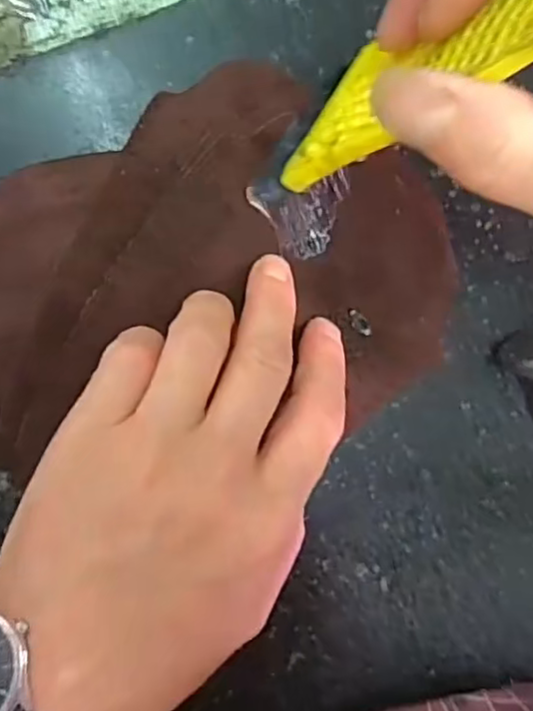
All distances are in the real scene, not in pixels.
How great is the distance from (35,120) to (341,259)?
0.386 ft

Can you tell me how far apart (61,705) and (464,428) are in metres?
0.173

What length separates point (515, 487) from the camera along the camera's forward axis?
277 millimetres

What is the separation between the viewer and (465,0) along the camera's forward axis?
124 millimetres

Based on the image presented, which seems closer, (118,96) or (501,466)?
(118,96)

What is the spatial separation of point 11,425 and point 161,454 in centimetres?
6.7

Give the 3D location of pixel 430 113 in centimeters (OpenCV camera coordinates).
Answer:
(3.2, -4.7, 11.6)

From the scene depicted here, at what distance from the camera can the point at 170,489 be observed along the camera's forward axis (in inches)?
6.78

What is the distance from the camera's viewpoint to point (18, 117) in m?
0.197

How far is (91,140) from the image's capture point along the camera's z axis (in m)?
0.203

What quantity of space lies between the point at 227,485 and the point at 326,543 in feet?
0.315

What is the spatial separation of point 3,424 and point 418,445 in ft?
0.514

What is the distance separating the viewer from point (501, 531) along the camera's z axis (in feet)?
0.916

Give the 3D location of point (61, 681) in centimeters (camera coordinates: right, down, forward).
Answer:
(-5.1, 7.8, 16.7)

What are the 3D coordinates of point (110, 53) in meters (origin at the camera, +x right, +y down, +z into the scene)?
(-0.055, -0.106, 0.201)

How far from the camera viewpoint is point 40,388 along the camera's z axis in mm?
206

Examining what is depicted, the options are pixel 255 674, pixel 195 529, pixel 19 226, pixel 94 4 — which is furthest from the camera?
pixel 255 674

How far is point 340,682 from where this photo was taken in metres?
0.272

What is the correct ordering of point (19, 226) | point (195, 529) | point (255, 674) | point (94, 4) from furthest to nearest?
point (255, 674)
point (94, 4)
point (19, 226)
point (195, 529)

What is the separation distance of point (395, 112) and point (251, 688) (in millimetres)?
224

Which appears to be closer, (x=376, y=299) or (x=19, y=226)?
(x=19, y=226)

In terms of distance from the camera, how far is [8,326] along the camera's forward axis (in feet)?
0.663

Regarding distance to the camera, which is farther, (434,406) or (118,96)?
(434,406)
